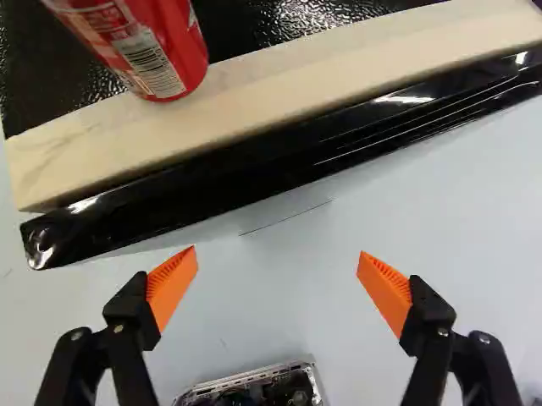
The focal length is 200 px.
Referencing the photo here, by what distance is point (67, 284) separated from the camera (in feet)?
2.785

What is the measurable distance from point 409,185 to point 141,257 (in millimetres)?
1287

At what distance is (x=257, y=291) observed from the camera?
89.3 centimetres

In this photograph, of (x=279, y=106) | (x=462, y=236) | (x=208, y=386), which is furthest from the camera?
(x=462, y=236)

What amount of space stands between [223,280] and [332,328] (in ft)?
1.712

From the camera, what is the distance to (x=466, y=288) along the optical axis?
95.4cm

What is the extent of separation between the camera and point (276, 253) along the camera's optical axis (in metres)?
0.916

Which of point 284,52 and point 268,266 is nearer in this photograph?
point 284,52

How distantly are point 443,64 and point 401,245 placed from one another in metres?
0.969

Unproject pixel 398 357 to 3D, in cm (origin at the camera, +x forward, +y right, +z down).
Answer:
(89.9, 52.7, 63.9)

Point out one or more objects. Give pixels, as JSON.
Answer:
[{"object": "red can", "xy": [165, 51]}]

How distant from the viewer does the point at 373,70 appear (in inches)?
5.57

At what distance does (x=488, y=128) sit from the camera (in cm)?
103.9

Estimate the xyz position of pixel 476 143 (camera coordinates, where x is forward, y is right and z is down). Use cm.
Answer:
(103.0, 101.8, -36.9)

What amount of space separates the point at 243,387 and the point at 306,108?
1.004 metres

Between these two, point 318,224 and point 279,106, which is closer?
point 279,106

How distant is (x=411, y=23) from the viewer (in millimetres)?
147

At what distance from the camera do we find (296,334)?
888 millimetres
